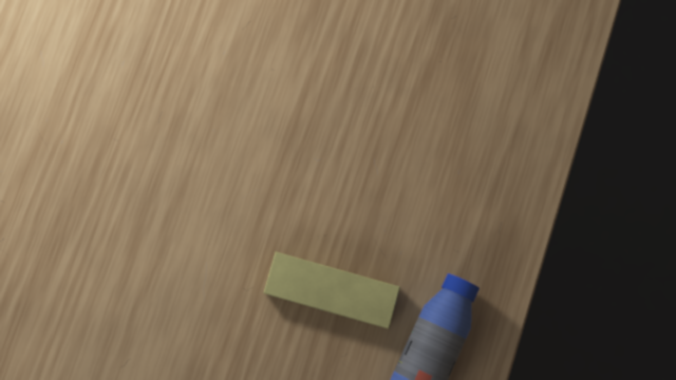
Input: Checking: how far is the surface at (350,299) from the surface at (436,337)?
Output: 8 cm
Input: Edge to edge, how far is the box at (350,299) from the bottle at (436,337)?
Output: 2 cm
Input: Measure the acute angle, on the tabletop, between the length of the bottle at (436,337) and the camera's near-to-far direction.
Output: 30°
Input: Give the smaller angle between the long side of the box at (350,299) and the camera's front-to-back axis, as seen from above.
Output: 69°
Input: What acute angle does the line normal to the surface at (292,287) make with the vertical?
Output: 0°
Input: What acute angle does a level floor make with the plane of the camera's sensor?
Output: 8°
